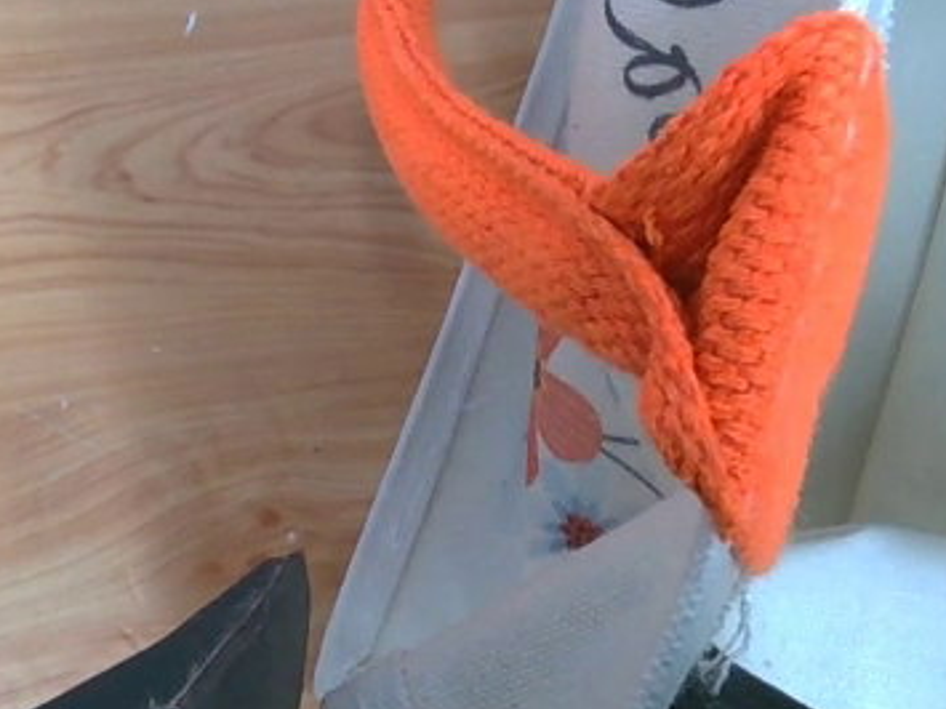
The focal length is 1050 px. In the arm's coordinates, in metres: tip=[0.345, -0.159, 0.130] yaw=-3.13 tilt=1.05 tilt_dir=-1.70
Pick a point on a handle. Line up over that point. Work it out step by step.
Handle: at (656, 243)
Where the gripper would land: (356, 611)
Offset right in the image ≈ 0.001 m
Offset up in the image ≈ 0.028 m
Image right, in the arm's axes = (cos(yaw), sin(yaw)) = (cos(-3.13), sin(-3.13)) = (-1.000, -0.012)
Image up, in the arm's axes = (-sin(yaw), cos(yaw)) = (0.012, -1.000)
Move = offset right × image right + offset up × image up = 0.001 × (-1.000, -0.012) + 0.028 × (0.012, -1.000) = (-0.001, -0.028) m
Goal = tip + move = (0.345, -0.159) + (-0.001, -0.028) = (0.344, -0.187) m
Distance to move = √((-0.001)² + (-0.028)²) = 0.028 m
Lined up before moving (within 0.02 m)? 0.028 ≥ 0.02, so no
